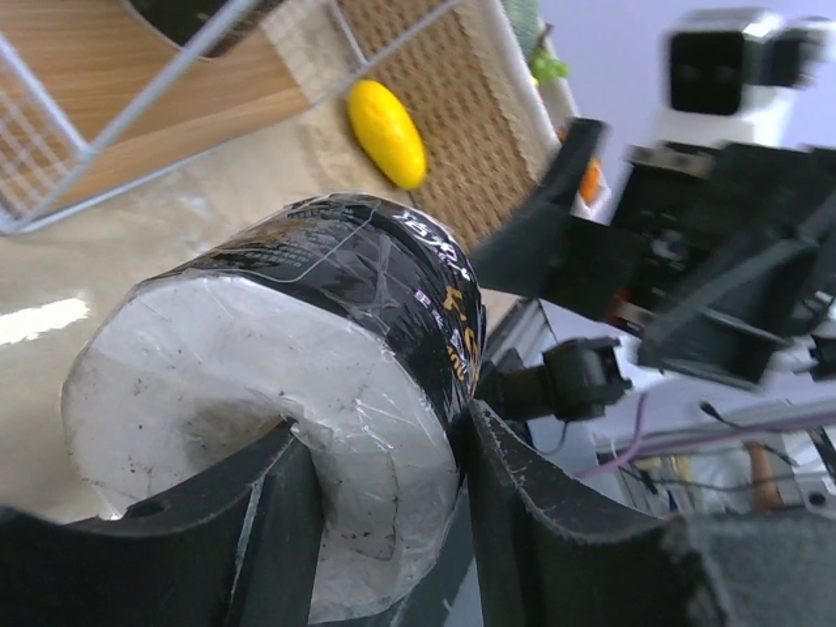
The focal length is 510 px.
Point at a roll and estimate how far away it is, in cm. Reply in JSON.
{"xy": [332, 320], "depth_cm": 10.3}
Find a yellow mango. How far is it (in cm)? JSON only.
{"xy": [387, 133], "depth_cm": 52.3}
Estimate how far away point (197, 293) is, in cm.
10.5
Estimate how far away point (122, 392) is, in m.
0.113
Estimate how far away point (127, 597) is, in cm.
4.6
